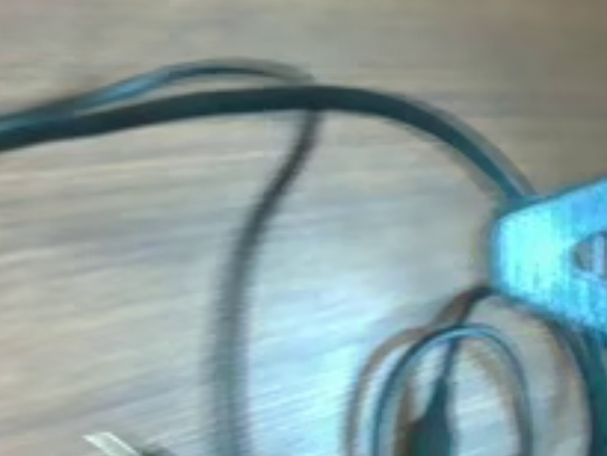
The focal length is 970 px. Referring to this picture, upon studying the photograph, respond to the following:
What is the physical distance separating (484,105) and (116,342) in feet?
0.76

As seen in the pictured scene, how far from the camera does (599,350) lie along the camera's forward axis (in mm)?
508

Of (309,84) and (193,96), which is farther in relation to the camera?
(309,84)

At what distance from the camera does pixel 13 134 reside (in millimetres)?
356

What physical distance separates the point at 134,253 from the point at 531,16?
0.28 m

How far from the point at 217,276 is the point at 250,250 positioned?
0.02m

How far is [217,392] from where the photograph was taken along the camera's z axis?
14.96 inches

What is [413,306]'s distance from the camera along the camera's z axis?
1.449 feet

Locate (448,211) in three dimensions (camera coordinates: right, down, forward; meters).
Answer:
(0.072, -0.008, 0.464)

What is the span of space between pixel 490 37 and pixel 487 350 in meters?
0.17

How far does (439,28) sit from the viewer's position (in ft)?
1.59

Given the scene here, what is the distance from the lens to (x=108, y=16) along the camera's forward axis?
384 millimetres

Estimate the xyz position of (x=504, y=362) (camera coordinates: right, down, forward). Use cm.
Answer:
(10.0, 6.7, 46.8)

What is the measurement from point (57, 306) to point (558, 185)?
280 mm

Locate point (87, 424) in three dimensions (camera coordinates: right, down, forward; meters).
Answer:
(-0.073, 0.068, 0.351)

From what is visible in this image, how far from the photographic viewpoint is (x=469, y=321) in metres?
0.46

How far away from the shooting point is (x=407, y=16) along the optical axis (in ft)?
1.55

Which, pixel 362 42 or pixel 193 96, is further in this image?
pixel 362 42

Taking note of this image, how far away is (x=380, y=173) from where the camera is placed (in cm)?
44.6

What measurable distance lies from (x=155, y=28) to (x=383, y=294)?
149mm
